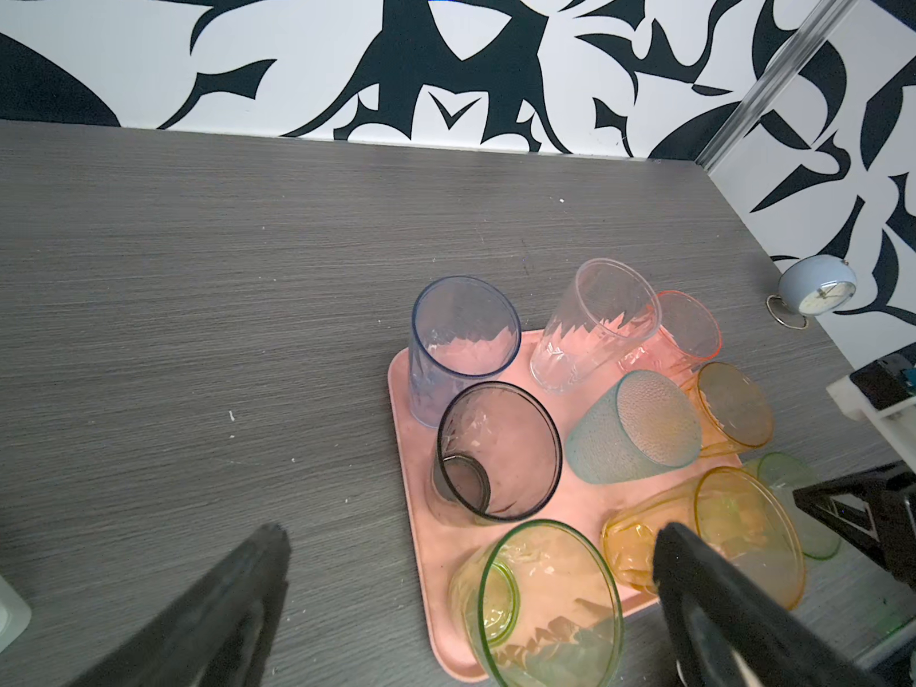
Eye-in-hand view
L/R of the salmon-pink tray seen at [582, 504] w.r.t. gripper: right
fingers to the salmon-pink tray forward along the tool axis: 8 inches
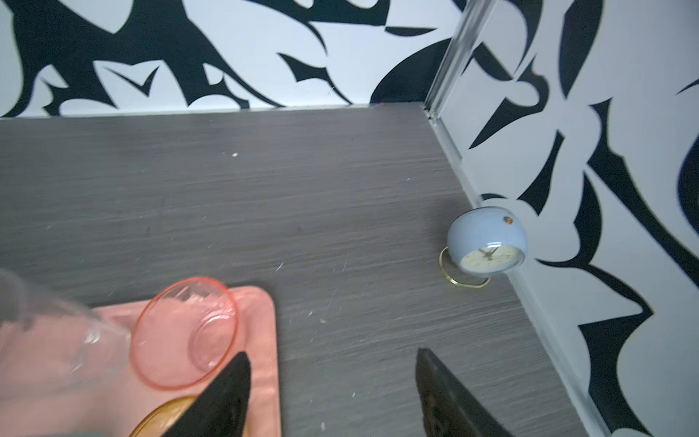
L/R of the pale blue alarm clock w.r.t. gripper: right
fingers to the pale blue alarm clock forward along the tool axis: 7 inches
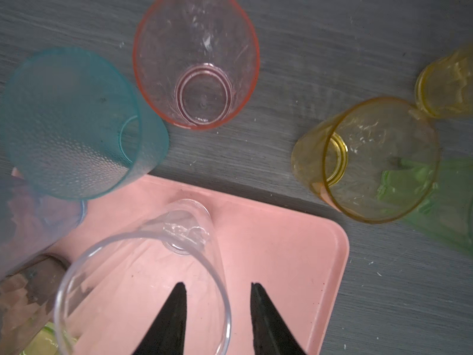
L/R of the salmon-pink tray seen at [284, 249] w.r.t. gripper: right
fingers to the salmon-pink tray forward along the tool axis: 4 inches
